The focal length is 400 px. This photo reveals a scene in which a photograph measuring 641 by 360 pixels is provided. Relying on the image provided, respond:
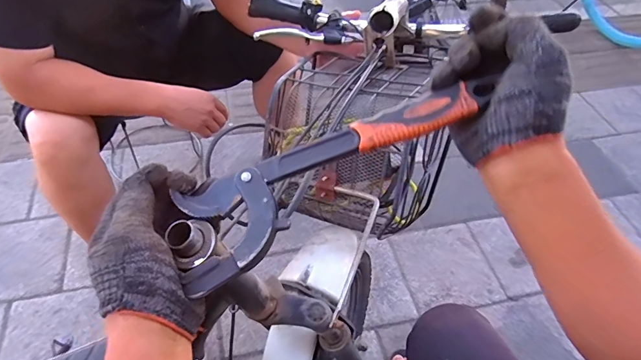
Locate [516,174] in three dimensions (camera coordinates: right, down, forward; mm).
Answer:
(158, -4, 339)

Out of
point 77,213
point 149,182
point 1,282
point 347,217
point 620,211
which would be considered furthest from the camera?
point 620,211

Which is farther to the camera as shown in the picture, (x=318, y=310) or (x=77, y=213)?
(x=77, y=213)

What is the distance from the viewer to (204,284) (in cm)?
32.2

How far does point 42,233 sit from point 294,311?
983mm

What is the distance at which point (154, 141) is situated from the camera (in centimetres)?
130.8

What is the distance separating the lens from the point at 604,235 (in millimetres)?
338

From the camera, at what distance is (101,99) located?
69.3 cm

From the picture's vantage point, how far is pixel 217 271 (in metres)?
0.326

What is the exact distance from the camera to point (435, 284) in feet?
3.568

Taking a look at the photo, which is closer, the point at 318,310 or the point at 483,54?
the point at 483,54

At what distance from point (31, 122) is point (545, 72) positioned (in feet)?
2.483

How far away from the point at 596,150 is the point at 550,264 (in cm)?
129.6

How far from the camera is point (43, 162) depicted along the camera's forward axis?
686 mm

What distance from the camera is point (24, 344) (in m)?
0.922

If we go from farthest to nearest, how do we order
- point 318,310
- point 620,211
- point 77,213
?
point 620,211 → point 77,213 → point 318,310

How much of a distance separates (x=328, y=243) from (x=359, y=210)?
0.076 metres

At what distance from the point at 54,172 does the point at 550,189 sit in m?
0.750

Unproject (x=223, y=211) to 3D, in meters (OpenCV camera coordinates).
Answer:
(-0.085, 0.027, 0.348)

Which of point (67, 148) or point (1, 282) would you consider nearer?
point (67, 148)

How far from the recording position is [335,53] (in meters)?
0.783

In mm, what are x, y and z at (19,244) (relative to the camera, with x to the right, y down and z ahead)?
(-836, 180, 1076)

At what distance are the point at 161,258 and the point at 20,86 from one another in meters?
0.558
